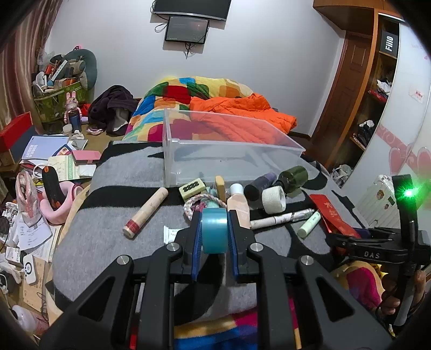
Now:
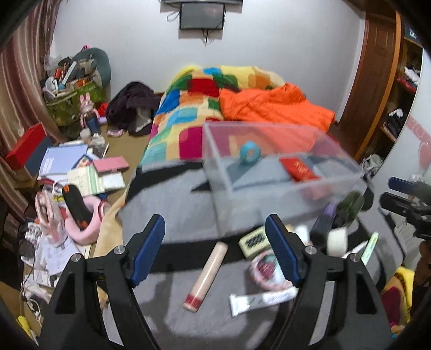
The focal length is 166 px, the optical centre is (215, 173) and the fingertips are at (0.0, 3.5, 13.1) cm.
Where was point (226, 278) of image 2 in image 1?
[164, 216]
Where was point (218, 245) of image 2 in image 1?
[161, 189]
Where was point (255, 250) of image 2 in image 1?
[189, 192]
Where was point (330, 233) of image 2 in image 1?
[264, 189]
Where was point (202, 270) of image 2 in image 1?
[143, 205]
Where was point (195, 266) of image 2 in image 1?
[140, 204]
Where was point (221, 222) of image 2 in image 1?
[167, 178]
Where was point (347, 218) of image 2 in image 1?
[288, 184]
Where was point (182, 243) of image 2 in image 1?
[133, 187]
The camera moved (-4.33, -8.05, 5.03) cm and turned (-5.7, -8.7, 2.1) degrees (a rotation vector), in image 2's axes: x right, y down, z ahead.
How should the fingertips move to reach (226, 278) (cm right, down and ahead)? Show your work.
Match in image 1: (164, 216)
Lens distortion: too large to triangulate
Estimated depth: about 15.4 cm
Right of the camera: about 1.2 cm
Down from the camera: about 11.4 cm
From the fingertips = (right, down, depth) - fingertips = (1.2, 11.4, 15.4) - (0.0, 3.5, 13.1) = (1.2, 7.9, 2.3) cm
Between the fingers? no
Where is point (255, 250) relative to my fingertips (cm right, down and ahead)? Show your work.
Match in image 1: (189, 192)
Lens distortion: too large to triangulate
Estimated depth: about 16.4 cm
Right of the camera: about 4.3 cm
Down from the camera: about 8.4 cm
From the fingertips = (right, down, depth) - fingertips = (4.3, 8.4, 16.4) - (0.0, 3.5, 13.1) = (4.3, 4.9, 3.3) cm
Between the fingers? no
